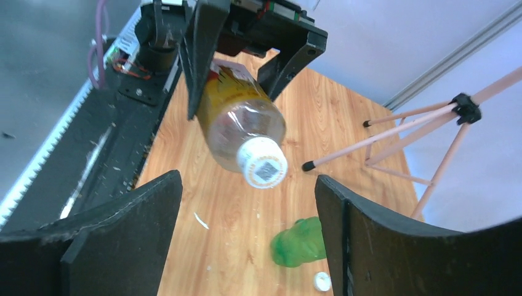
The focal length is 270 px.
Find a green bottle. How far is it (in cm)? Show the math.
Position in the image: (298, 243)
Endpoints: (293, 225), (300, 264)
Size in pixels = √((300 - 293)² + (264 - 225)²) = 40 px
Real size ≈ 5.9 cm
Depth = focal length × real size / size in pixels = 270 × 5.9 / 40 = 39.8 cm
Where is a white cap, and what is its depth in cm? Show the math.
Position in the image: (260, 158)
Endpoints: (250, 138), (274, 186)
Size in pixels = √((274 - 250)² + (186 - 138)²) = 54 px
Real size ≈ 3.6 cm
Depth = focal length × real size / size in pixels = 270 × 3.6 / 54 = 18.0 cm
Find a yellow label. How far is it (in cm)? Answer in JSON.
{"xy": [232, 87], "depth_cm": 22.1}
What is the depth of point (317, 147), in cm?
65.1
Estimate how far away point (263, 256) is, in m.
0.443
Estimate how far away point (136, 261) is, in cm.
9.6
